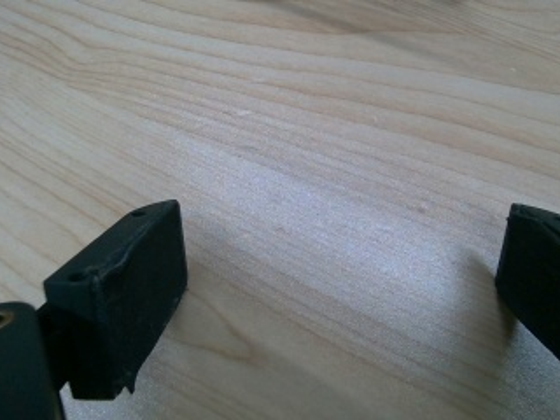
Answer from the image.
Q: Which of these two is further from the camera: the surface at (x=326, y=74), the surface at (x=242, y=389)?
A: the surface at (x=326, y=74)
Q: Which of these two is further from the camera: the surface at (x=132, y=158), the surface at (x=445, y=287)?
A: the surface at (x=132, y=158)
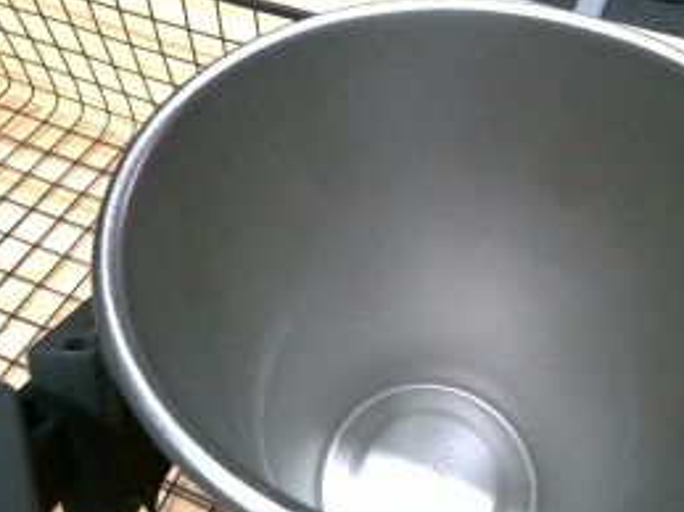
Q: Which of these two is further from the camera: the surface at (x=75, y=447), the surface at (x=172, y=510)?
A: the surface at (x=172, y=510)
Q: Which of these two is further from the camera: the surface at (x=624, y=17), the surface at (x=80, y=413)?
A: the surface at (x=624, y=17)
